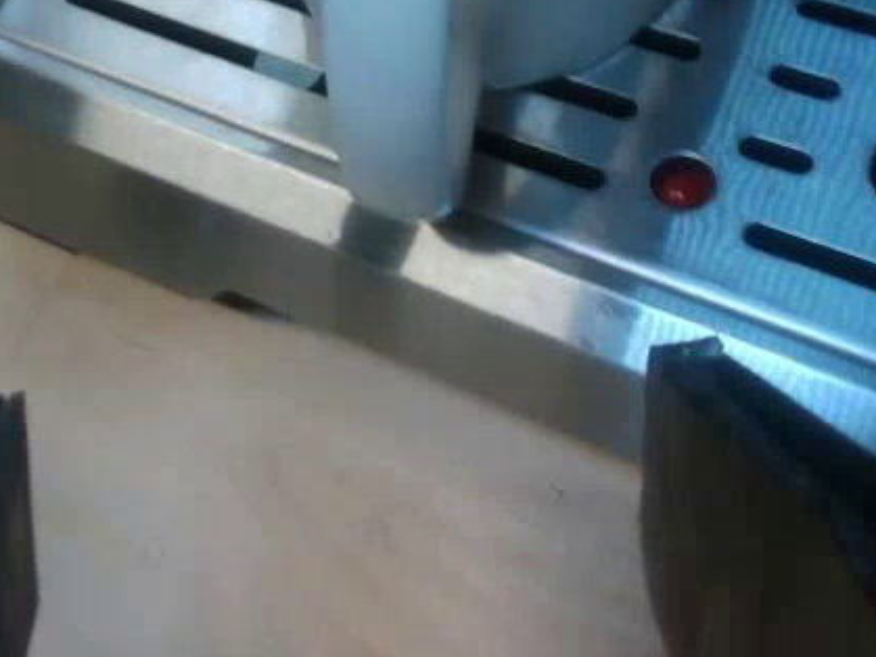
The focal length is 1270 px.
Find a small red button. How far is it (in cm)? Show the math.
Position in the image: (682, 176)
Edges: (653, 183), (716, 183)
Size in pixels = 716 − 653 = 63 px
Real size ≈ 1.0 cm
Depth = focal length × real size ÷ size in pixels = 1270 × 1.0 ÷ 63 = 20.2 cm
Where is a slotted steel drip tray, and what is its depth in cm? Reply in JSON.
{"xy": [116, 80], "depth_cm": 25.1}
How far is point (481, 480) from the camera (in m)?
0.26
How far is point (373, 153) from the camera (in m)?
0.17
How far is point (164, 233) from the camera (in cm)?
25.8
